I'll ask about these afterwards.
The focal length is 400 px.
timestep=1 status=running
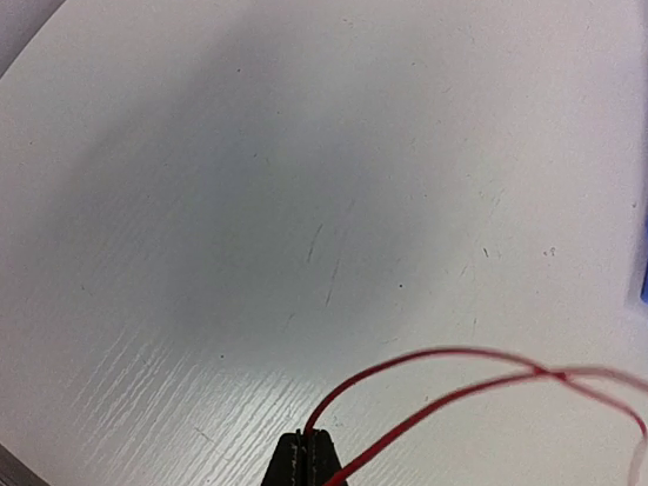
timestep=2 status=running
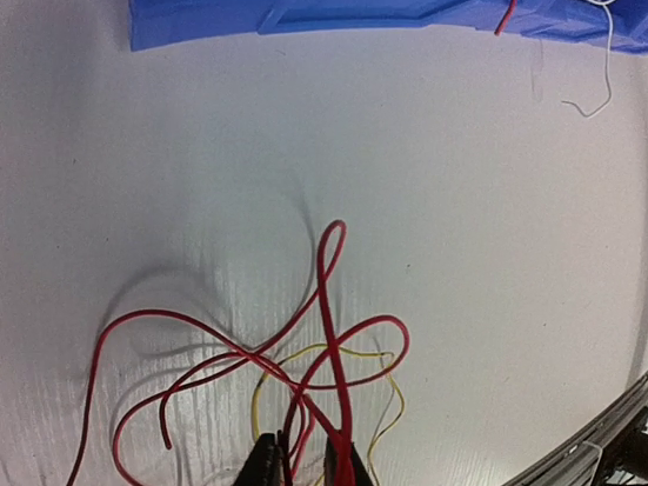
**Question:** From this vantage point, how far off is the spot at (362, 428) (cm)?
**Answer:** approx. 18.6 cm

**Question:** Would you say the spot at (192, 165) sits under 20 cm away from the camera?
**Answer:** yes

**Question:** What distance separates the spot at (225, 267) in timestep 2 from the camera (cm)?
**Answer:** approx. 14.4 cm

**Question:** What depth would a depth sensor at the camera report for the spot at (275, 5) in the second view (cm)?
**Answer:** approx. 9.6 cm

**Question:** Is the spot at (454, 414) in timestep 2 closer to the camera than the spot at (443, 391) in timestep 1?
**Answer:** no

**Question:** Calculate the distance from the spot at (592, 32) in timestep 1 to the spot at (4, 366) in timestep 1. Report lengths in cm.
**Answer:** approx. 40.8 cm

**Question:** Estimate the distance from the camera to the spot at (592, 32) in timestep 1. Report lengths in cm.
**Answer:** approx. 20.8 cm

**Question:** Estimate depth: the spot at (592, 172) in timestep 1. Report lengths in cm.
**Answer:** approx. 20.1 cm

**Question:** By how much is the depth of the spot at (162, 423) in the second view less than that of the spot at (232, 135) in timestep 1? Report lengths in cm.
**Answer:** 3.3 cm

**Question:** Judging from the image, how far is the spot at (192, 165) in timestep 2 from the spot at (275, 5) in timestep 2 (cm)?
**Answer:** approx. 6.3 cm

